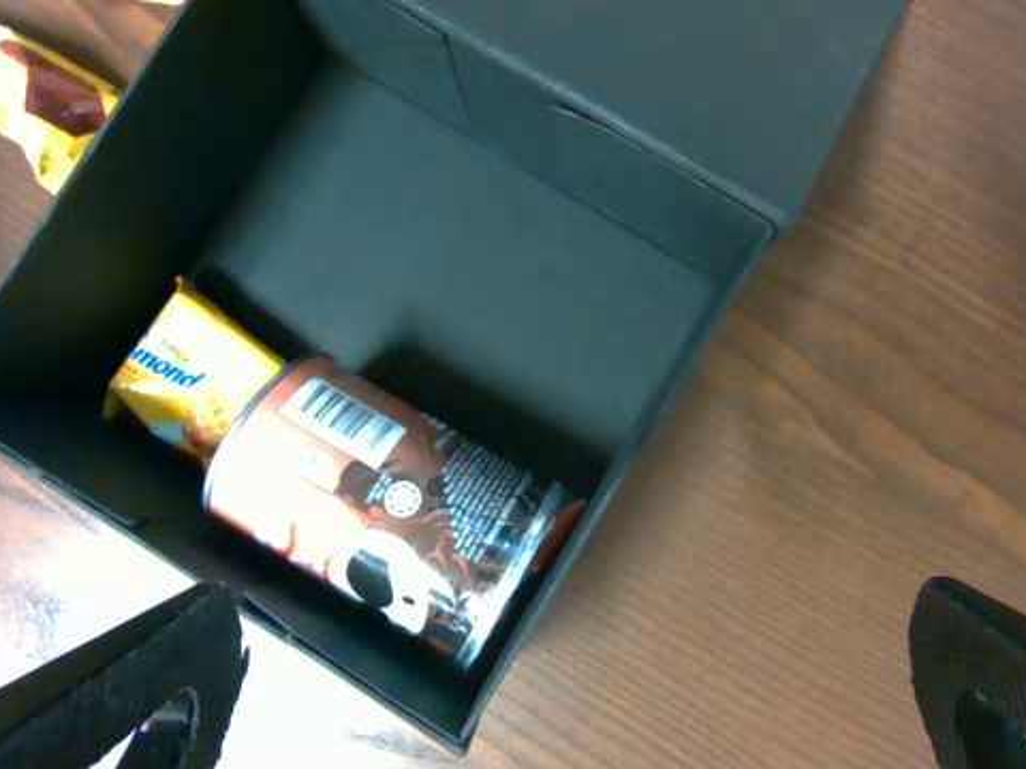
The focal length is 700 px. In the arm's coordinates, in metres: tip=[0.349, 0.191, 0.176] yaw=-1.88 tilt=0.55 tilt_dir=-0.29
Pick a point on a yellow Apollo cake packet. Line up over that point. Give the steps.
Yellow Apollo cake packet: at (195, 372)
Spot straight below the gripper: (571, 547)
Gap right in the picture ≈ -0.139 m
Gap up in the picture ≈ 0.057 m
Picture right, in the arm's axes = (cos(yaw), sin(yaw)) = (cos(-1.88), sin(-1.88)) = (-0.304, -0.953)
Picture up, in the arm's axes = (-sin(yaw), cos(yaw)) = (0.953, -0.304)
Move = gap right × picture right + gap up × picture up = -0.139 × (-0.304, -0.953) + 0.057 × (0.953, -0.304) = (0.097, 0.115) m
New position = tip + move = (0.349, 0.191) + (0.097, 0.115) = (0.446, 0.306) m
Distance to move = √(0.097² + 0.115²) = 0.150 m
Lined up before moving (within 0.02 m)? 0.150 ≥ 0.02, so no
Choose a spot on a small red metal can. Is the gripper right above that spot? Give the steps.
Small red metal can: at (351, 481)
Spot straight below the gripper: (571, 547)
Gap right in the picture ≈ -0.068 m
Gap up in the picture ≈ 0.019 m
Picture right, in the arm's axes = (cos(yaw), sin(yaw)) = (cos(-1.88), sin(-1.88)) = (-0.304, -0.953)
Picture up, in the arm's axes = (-sin(yaw), cos(yaw)) = (0.953, -0.304)
Move = gap right × picture right + gap up × picture up = -0.068 × (-0.304, -0.953) + 0.019 × (0.953, -0.304) = (0.039, 0.059) m
New position = tip + move = (0.349, 0.191) + (0.039, 0.059) = (0.388, 0.250) m
Distance to move = √(0.039² + 0.059²) = 0.071 m
Lined up (within 0.02 m)? 0.071 ≥ 0.02, so no
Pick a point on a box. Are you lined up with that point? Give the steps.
Box: at (471, 189)
Spot straight below the gripper: (571, 547)
Gap right in the picture ≈ -0.042 m
Gap up in the picture ≈ 0.139 m
Picture right, in the arm's axes = (cos(yaw), sin(yaw)) = (cos(-1.88), sin(-1.88)) = (-0.304, -0.953)
Picture up, in the arm's axes = (-sin(yaw), cos(yaw)) = (0.953, -0.304)
Move = gap right × picture right + gap up × picture up = -0.042 × (-0.304, -0.953) + 0.139 × (0.953, -0.304) = (0.145, -0.002) m
New position = tip + move = (0.349, 0.191) + (0.145, -0.002) = (0.494, 0.189) m
Distance to move = √(0.145² + (-0.002)²) = 0.145 m
Lined up (within 0.02 m)? 0.145 ≥ 0.02, so no
